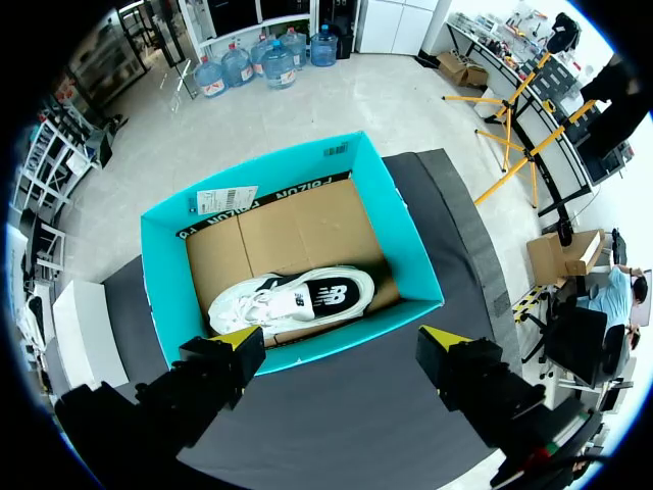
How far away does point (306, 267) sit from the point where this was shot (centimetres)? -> 40.0 centimetres.
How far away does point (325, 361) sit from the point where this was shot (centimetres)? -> 36.8 centimetres.
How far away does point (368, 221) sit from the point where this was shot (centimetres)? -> 42.5 centimetres.
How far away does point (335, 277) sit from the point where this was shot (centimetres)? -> 35.0 centimetres.
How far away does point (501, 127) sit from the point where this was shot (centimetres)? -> 164.8 centimetres.
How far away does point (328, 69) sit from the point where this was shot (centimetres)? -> 158.9 centimetres.
